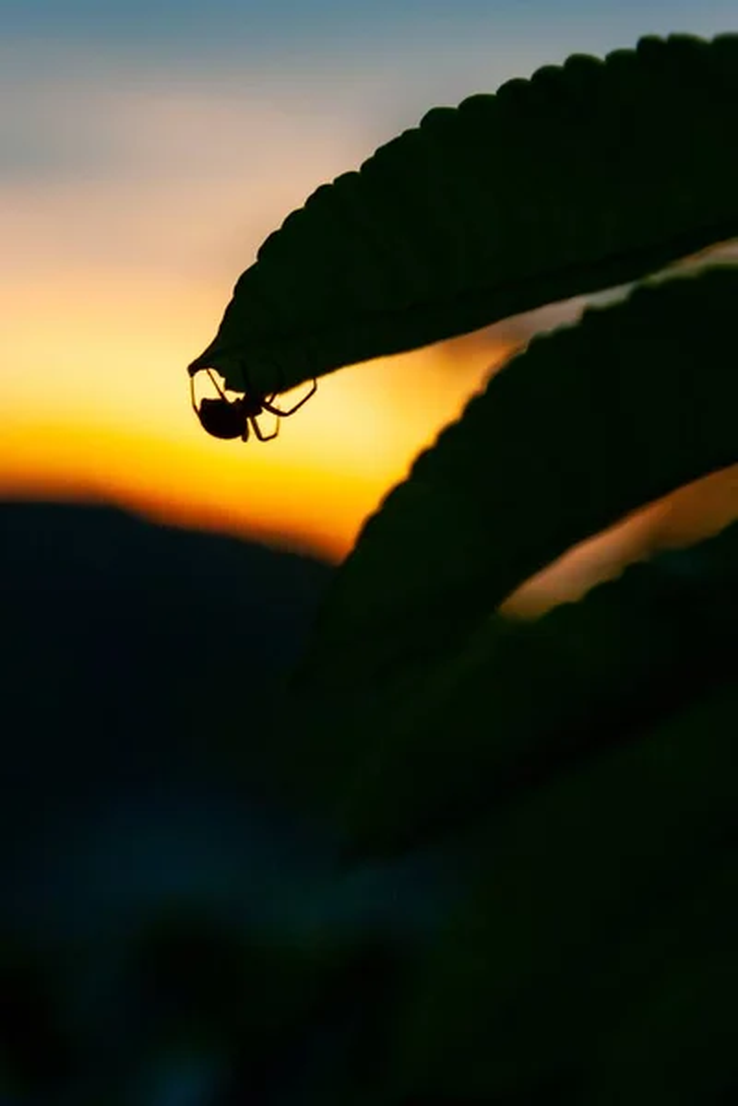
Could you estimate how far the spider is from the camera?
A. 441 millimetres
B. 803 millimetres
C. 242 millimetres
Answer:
C. 242 millimetres
